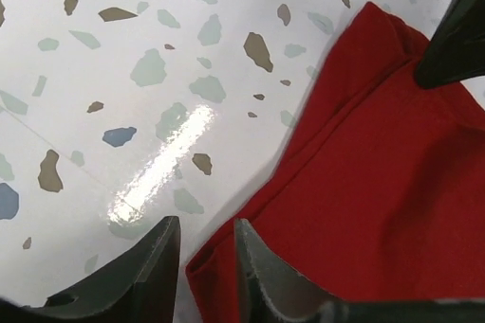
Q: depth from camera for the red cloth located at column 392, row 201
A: 20.4 centimetres
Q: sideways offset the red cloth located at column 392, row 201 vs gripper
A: Right by 10.0 centimetres
